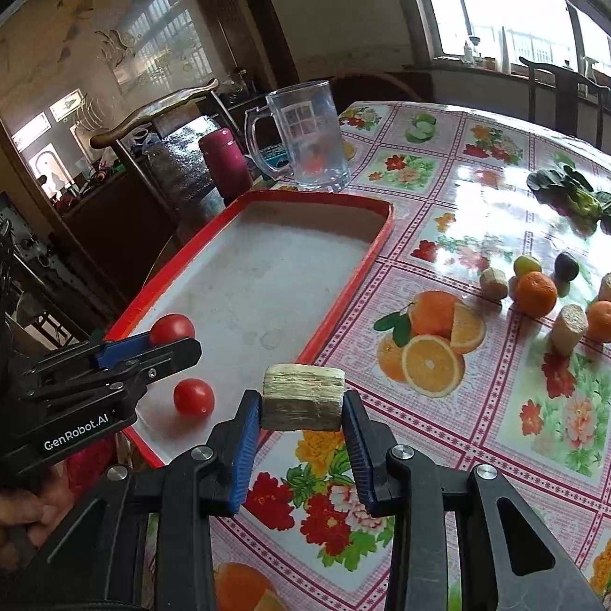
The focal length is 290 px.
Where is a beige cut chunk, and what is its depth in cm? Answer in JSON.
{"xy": [301, 395], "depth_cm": 10.8}
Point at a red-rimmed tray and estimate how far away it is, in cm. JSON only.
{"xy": [267, 278], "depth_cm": 27.8}
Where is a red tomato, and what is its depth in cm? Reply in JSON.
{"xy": [193, 395], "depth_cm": 18.7}
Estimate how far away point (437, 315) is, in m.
0.205
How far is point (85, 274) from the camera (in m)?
0.954
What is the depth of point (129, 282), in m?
1.116
